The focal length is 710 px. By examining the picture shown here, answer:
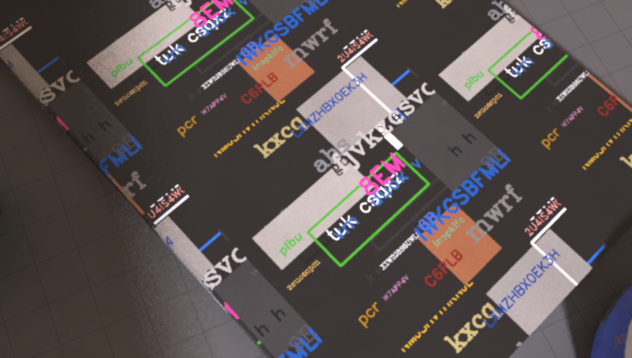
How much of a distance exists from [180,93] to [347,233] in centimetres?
7.7

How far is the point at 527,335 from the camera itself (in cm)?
21.9

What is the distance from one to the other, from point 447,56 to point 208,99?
0.087 meters

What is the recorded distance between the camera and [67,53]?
0.827 ft

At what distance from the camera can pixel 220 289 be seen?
223mm

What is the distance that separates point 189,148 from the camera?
24.0 centimetres

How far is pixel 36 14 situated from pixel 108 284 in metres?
0.102

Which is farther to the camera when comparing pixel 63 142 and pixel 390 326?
pixel 63 142

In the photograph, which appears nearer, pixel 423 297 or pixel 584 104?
pixel 423 297

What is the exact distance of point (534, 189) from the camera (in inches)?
9.33

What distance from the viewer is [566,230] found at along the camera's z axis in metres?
0.232

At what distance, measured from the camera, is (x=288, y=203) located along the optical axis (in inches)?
9.19

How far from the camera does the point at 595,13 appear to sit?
281mm

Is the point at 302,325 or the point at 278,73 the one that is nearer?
the point at 302,325

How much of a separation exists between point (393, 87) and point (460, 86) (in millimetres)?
24

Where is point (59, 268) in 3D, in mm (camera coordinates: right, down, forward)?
(-87, 30, 240)

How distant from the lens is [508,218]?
23.3 cm

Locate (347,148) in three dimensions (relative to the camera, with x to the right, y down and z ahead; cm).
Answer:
(1.1, -1.1, 24.1)

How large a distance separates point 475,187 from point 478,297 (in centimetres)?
3.7

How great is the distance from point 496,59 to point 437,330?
0.100m

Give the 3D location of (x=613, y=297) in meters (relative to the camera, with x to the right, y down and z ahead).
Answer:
(0.101, 0.040, 0.240)
